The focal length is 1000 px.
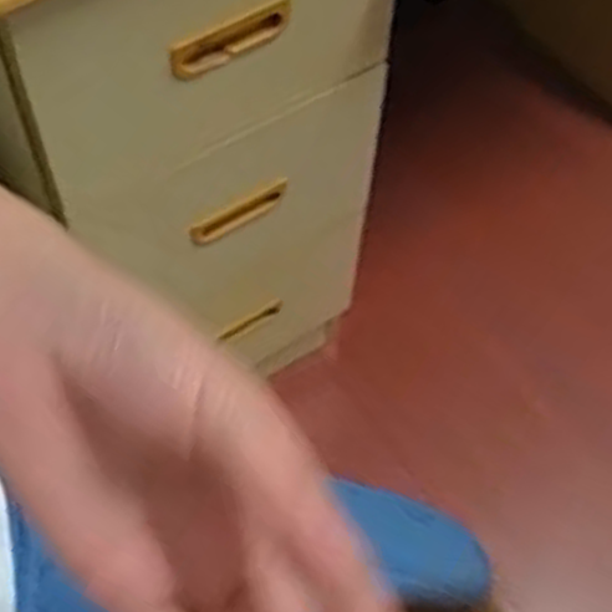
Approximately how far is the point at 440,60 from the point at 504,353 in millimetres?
533

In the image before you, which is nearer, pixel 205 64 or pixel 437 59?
pixel 205 64

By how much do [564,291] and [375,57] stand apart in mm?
603

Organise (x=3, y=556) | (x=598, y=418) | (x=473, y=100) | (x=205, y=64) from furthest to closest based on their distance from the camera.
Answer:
(x=473, y=100) > (x=598, y=418) > (x=205, y=64) > (x=3, y=556)

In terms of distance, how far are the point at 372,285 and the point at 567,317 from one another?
27.0 centimetres

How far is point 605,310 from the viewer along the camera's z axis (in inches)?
52.16

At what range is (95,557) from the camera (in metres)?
0.291

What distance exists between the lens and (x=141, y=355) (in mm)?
269

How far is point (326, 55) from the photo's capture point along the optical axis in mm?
881

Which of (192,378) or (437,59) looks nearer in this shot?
(192,378)

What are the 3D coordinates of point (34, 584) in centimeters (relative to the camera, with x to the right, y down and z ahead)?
(-13.2, 13.6, 49.3)

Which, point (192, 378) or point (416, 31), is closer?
point (192, 378)

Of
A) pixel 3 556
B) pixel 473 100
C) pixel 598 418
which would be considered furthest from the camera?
pixel 473 100

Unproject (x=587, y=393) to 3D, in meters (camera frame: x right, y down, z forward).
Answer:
(0.360, 0.112, 1.250)

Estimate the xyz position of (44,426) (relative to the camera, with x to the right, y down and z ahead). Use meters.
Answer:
(-0.073, 0.034, 0.285)

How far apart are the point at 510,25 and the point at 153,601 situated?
1.347 metres

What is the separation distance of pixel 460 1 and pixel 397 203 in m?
0.332

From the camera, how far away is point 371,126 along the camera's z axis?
107.1 cm

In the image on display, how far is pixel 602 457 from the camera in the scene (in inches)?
47.88

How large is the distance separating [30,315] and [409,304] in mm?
1070

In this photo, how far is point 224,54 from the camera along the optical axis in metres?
0.715

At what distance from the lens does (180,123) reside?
101.6 cm

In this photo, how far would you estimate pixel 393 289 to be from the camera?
1355mm
